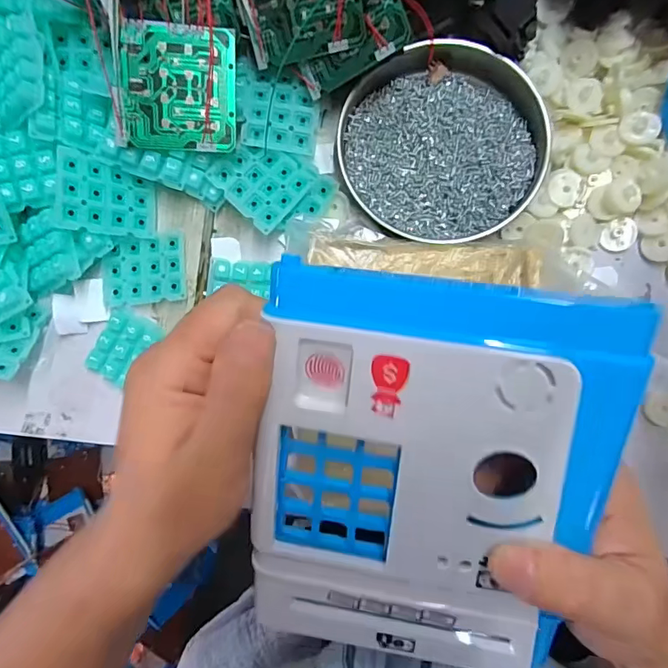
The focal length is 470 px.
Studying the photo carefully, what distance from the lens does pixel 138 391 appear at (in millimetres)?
173

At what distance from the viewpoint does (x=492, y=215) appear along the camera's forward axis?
0.314m

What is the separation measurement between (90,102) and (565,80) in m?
0.317

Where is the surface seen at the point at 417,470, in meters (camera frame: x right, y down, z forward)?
(0.030, 0.049, 0.167)

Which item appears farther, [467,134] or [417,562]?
[467,134]

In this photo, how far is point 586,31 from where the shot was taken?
314 mm

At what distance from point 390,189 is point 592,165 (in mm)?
135

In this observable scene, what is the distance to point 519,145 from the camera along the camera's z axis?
31.6 centimetres

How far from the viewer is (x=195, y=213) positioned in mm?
328

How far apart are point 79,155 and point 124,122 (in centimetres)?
3.6

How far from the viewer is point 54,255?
0.304 meters

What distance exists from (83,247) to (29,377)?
104 millimetres

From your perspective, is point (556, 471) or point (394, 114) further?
point (394, 114)

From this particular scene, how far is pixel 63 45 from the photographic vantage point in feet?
1.032

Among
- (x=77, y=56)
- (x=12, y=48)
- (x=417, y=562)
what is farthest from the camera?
(x=77, y=56)

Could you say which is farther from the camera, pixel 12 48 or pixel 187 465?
pixel 12 48

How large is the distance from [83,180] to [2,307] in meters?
0.093

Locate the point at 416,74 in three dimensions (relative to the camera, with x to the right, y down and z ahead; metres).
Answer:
(0.058, -0.184, 0.331)

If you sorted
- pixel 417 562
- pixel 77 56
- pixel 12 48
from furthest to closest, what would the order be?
pixel 77 56
pixel 12 48
pixel 417 562

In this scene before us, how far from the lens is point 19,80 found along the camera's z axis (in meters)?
0.282

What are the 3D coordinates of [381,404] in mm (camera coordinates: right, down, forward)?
(17, 24, 163)

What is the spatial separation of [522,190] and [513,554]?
0.235 meters

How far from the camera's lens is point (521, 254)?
293mm
